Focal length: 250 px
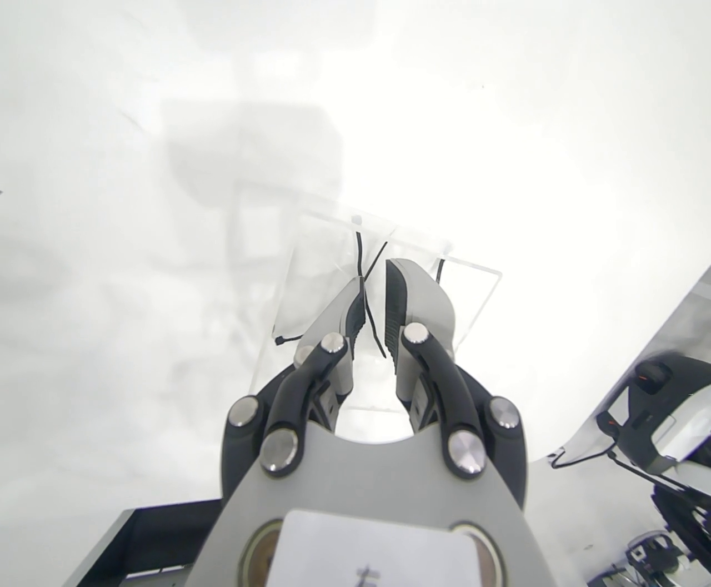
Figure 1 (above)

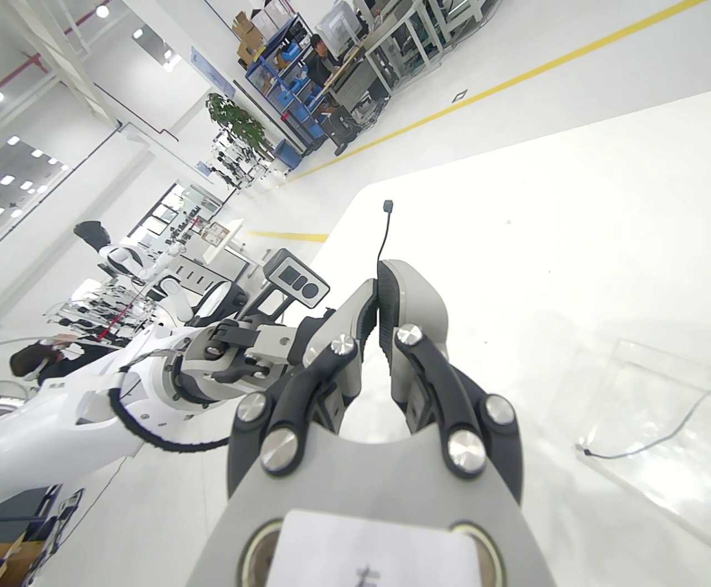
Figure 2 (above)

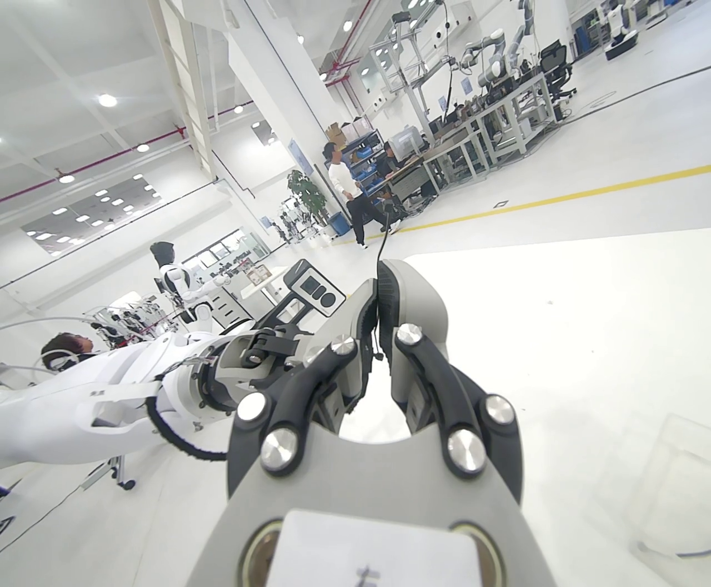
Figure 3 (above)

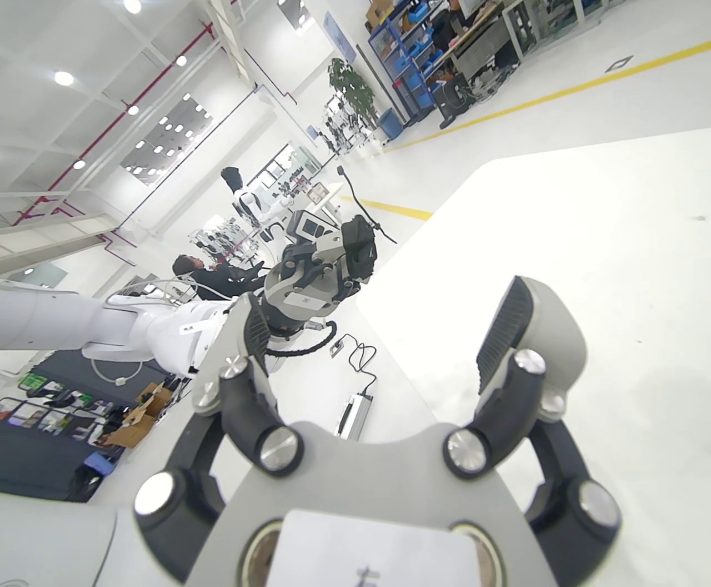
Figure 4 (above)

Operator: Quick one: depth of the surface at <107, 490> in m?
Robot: 2.911m.
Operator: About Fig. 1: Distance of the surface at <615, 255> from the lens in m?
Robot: 0.175m.
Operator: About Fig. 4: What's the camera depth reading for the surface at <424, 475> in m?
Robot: 0.054m.
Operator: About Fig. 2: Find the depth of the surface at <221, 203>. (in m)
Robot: 5.528m.
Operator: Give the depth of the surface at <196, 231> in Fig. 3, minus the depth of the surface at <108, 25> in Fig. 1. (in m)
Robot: 5.712m.
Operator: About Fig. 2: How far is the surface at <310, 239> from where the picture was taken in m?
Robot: 2.655m.
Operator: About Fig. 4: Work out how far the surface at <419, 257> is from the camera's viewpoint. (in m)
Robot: 0.645m.
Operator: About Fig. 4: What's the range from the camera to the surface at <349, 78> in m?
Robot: 4.361m.
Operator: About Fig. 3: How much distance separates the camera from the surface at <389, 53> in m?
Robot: 3.836m.
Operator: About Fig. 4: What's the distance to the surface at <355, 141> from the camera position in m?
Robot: 5.488m.
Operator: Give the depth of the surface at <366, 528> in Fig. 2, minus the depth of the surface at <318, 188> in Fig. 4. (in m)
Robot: -2.788m.
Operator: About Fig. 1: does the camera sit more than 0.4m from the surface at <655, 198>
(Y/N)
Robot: N.
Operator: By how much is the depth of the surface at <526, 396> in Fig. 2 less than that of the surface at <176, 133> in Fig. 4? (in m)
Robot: 5.377m.
